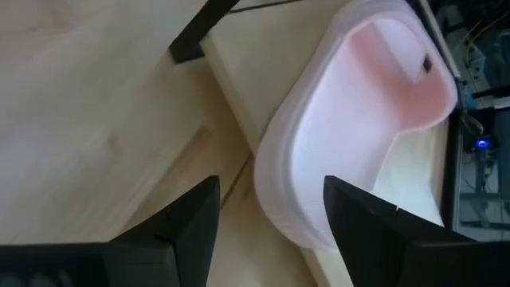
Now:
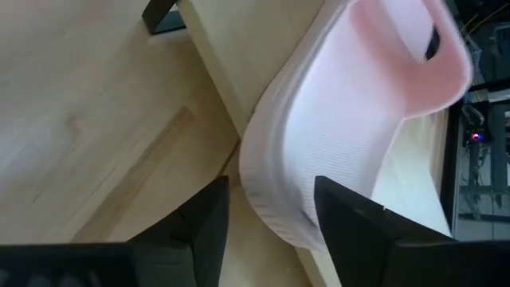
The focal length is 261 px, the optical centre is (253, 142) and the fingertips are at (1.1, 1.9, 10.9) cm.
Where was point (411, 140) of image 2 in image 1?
[410, 151]
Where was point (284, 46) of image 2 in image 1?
[291, 73]
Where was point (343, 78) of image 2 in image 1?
[342, 100]
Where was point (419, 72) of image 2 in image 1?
[412, 91]
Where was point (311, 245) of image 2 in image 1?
[314, 244]
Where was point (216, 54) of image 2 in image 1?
[234, 84]
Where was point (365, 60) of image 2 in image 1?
[362, 84]
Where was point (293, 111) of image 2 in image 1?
[300, 130]
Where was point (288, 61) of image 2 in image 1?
[295, 86]
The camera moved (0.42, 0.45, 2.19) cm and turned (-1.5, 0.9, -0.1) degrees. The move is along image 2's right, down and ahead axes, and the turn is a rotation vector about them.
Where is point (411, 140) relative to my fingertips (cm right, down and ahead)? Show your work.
Same point in image 1: (410, 151)
Lens distortion: small
Corrected for the turn = (410, 151) rotated by (1.5, -0.9, 0.1) degrees = (404, 144)
Parallax in x = 404 - 411 = -7 px, too small to triangulate
Depth by eye: about 26.3 cm
Right of the camera: about 16.1 cm
Down from the camera: about -0.1 cm
From the fingertips = (right, down, depth) - fingertips = (16.1, -0.1, 26.3) - (1.1, 1.9, 10.9) = (15.0, -2.0, 15.4) cm
Between the fingers? no
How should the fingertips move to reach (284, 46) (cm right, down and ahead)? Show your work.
Same point in image 1: (291, 73)
Lens distortion: small
Corrected for the turn = (291, 73) rotated by (1.5, -0.9, 0.1) degrees = (287, 66)
Parallax in y = 66 - 46 = 20 px
Pixels from centre = 66 - 142 = -76 px
Depth = (focal length * move down - pixels from centre * move ahead) / parallax = (261 * 0.45 - (-76) * 2.19) / 20 = (117.45 - (-166.44)) / 20 = 283.89 / 20 = 14.2 cm
Right of the camera = (x - centre x) * depth / focal length = (284 - 253) * 14.2 / 261 = 1.7 cm
Down from the camera = (y - centre y) * depth / focal length = (46 - 142) * 14.2 / 261 = -5.2 cm
From the fingertips = (right, down, depth) - fingertips = (1.7, -5.2, 14.2) - (1.1, 1.9, 10.9) = (0.6, -7.1, 3.3) cm
Between the fingers? no
